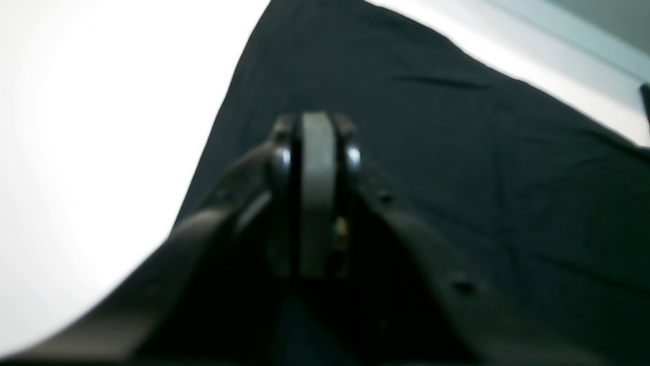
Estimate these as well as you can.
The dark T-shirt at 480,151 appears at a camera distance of 33.7 cm.
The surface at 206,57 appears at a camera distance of 28.6 cm.
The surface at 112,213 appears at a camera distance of 21.6 cm.
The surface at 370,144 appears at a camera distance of 29.9 cm.
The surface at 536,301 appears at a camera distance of 28.9 cm.
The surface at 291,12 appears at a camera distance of 33.3 cm.
